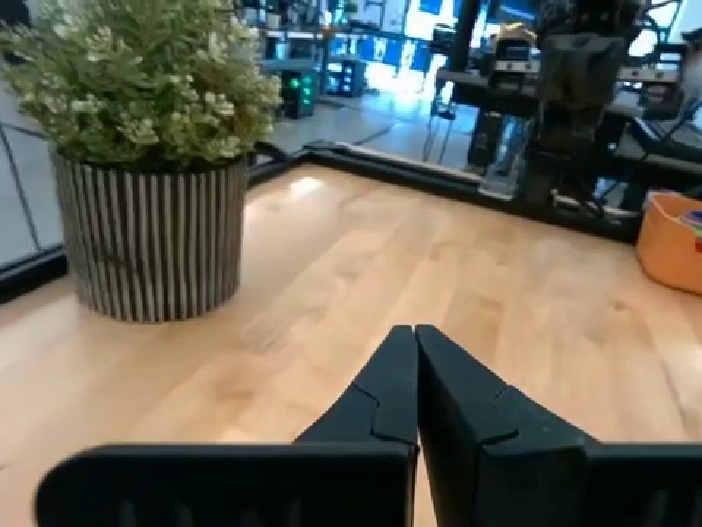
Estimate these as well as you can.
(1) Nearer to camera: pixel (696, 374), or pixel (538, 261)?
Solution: pixel (696, 374)
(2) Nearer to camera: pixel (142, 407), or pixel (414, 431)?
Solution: pixel (414, 431)
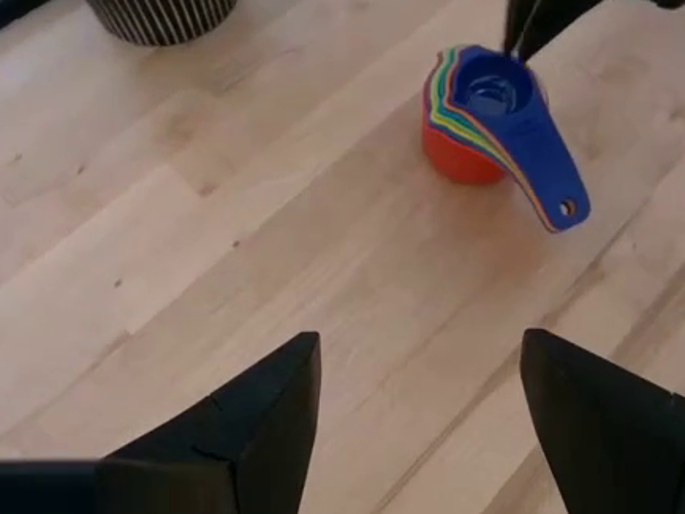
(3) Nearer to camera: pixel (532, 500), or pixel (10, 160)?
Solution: pixel (532, 500)
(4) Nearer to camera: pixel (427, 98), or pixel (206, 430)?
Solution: pixel (206, 430)
